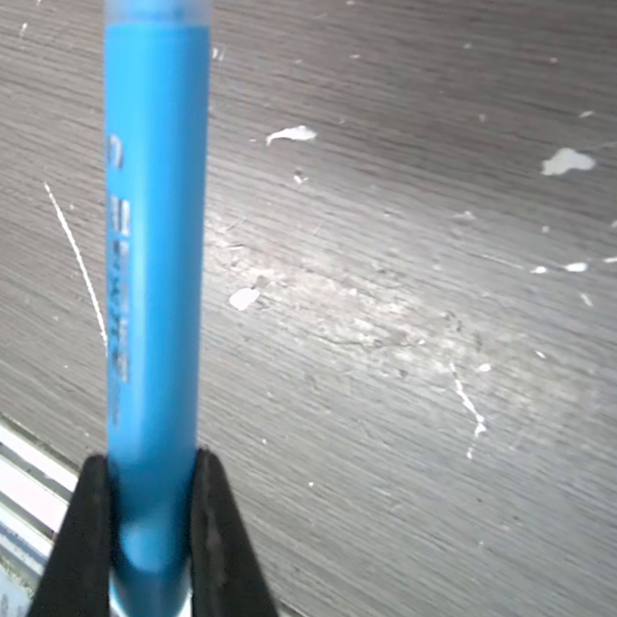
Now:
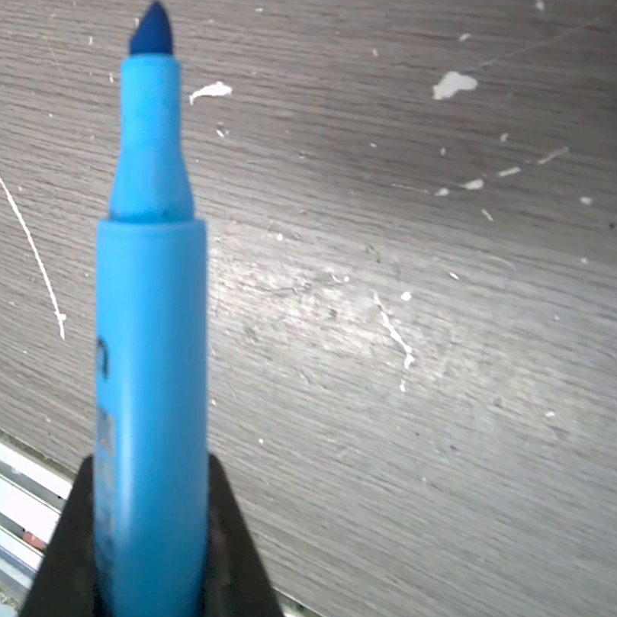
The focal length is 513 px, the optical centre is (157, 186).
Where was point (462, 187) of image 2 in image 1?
[562, 268]
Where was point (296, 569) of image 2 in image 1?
[335, 606]
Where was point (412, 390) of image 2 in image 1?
[480, 459]
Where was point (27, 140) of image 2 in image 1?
[83, 158]
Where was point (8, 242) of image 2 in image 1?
[54, 256]
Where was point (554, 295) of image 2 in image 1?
out of view
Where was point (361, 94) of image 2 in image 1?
[461, 158]
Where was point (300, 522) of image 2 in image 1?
[344, 563]
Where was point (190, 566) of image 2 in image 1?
on the gripper
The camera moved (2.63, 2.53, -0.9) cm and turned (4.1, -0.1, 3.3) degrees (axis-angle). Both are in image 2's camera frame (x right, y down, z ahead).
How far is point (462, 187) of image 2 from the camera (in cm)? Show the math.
Match in image 1: (562, 268)
Lens distortion: small
With the camera's turn undone = (562, 268) rotated by (-4.1, 0.1, -3.3) degrees = (574, 282)
Shift in x = 574 − 462 = 112 px
Pixels from centre = 574 − 157 = 417 px
Depth = (focal length × move right − pixels from centre × move ahead) ÷ shift = (513 × 2.63 − 417 × (-0.9)) ÷ 112 = (1349.19 − (-375.3)) ÷ 112 = 1724.49 ÷ 112 = 15.4 cm
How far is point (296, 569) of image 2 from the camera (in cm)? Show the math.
Match in image 1: (335, 606)
Lens distortion: small, but non-square pixels can throw off triangulation
Depth ≈ 20.2 cm
